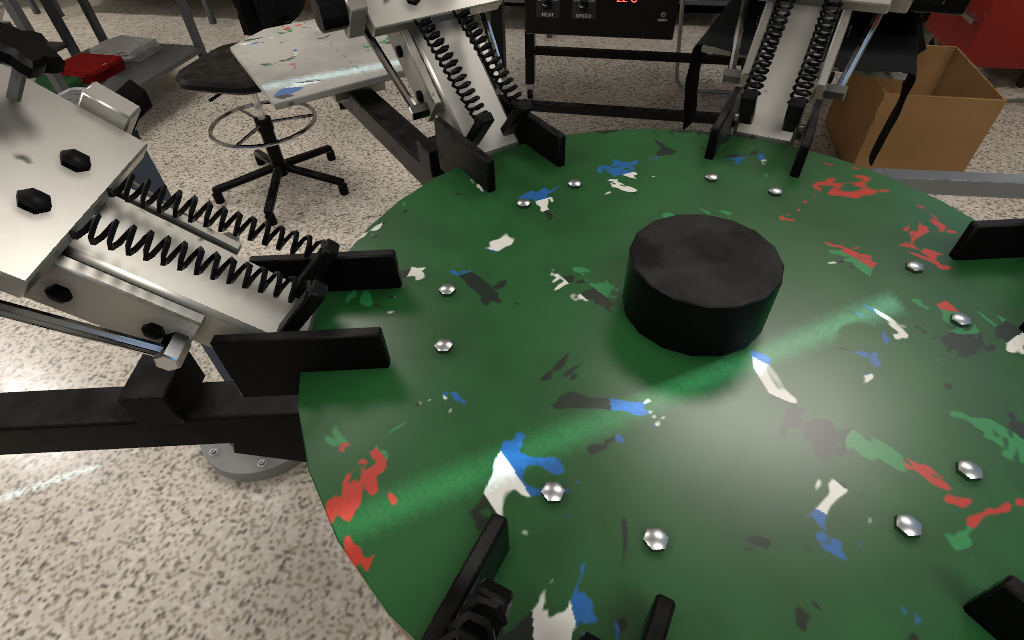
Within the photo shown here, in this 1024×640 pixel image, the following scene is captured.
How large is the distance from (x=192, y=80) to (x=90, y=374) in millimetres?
1136

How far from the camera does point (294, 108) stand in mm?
3250

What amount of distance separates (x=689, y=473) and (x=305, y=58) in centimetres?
122.4

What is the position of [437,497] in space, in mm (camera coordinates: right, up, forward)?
(-57, -136, 423)

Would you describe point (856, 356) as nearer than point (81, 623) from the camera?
Yes

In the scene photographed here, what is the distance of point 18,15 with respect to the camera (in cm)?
234.0

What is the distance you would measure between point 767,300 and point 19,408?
2.659ft

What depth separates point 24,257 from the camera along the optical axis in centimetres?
38.8

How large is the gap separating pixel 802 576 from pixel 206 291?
52.4 centimetres

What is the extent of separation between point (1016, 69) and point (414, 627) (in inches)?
182.77

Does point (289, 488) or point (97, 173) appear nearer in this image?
point (97, 173)

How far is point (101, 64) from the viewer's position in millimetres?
2997

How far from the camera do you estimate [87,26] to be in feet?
14.62

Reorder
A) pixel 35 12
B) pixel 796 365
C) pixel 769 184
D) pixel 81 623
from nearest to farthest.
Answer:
pixel 796 365
pixel 769 184
pixel 81 623
pixel 35 12

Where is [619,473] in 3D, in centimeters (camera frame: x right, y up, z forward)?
(8.4, -12.0, 43.3)

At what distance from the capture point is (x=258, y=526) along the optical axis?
4.752 feet

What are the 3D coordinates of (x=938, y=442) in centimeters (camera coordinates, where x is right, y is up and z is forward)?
(34.3, -9.8, 44.4)

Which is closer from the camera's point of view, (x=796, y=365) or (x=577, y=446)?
(x=577, y=446)

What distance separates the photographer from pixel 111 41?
325.1cm

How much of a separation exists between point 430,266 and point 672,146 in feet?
1.35

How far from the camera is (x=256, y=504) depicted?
4.896ft

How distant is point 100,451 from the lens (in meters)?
1.62

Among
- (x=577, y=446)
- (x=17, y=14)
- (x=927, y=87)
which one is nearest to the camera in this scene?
(x=577, y=446)
